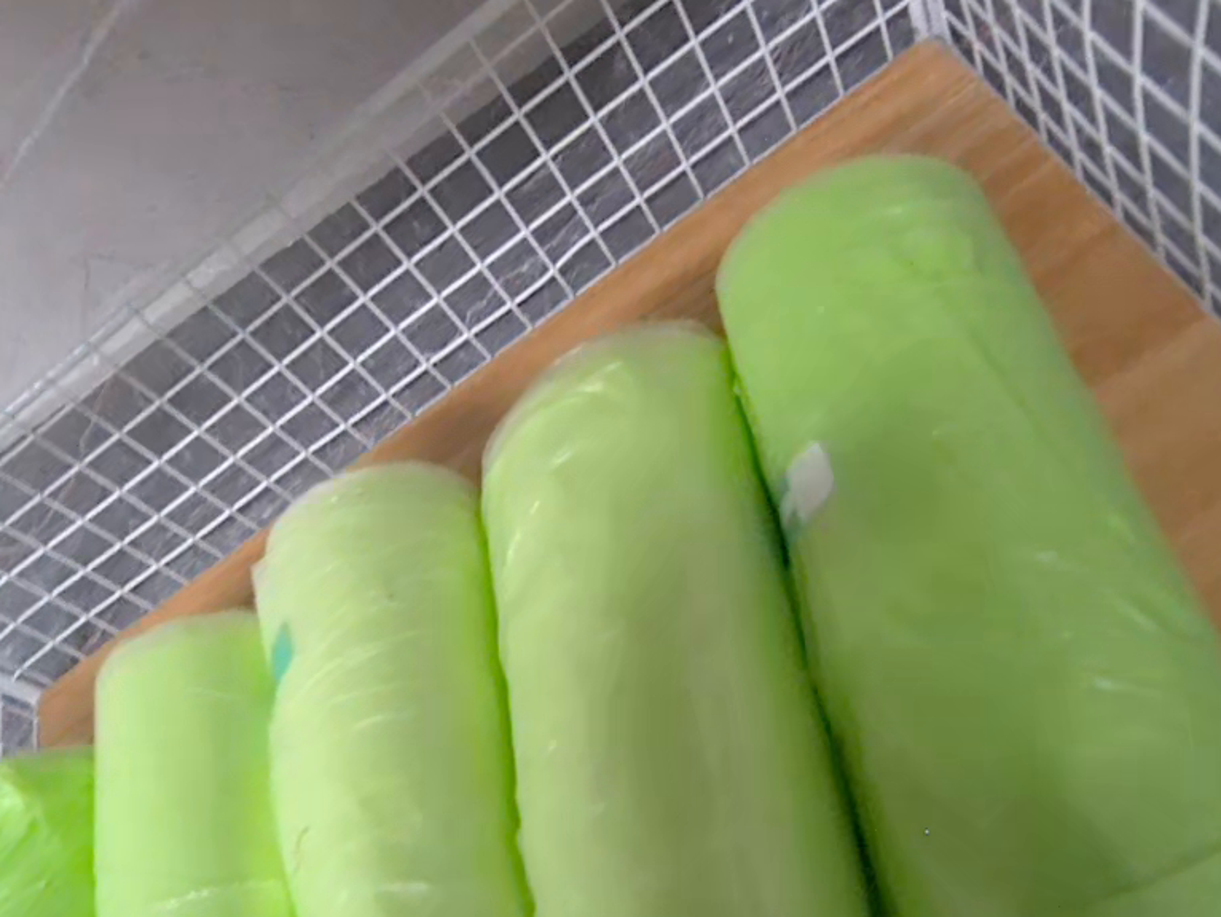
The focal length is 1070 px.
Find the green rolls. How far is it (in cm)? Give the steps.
Location: (654, 732)
Opposite edges: (518, 843), (836, 776)
Span in the image = sqrt((836 - 518)**2 + (843 - 776)**2) = 325 px
True span ~ 4.9 cm
Depth = focal length * true span / span in the image = 1070 * 4.9 / 325 = 16.1 cm
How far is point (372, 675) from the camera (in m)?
0.188
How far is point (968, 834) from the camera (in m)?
0.133
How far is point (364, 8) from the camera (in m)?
0.324
